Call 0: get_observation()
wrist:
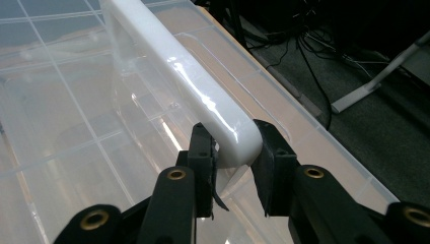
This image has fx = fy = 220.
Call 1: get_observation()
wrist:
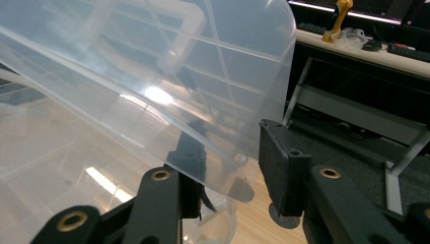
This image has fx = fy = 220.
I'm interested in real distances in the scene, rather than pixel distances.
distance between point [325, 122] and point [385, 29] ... 85.5 cm
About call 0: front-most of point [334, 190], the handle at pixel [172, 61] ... Point [334, 190]
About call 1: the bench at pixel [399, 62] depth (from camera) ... 91.9 cm
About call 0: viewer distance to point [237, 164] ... 9.0 cm
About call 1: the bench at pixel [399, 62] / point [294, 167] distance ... 115.9 cm
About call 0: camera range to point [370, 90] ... 141.0 cm
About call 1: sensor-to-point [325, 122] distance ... 187.4 cm
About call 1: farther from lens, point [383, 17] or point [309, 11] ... Point [309, 11]
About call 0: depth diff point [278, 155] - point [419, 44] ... -105.7 cm
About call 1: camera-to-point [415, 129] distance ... 126.4 cm
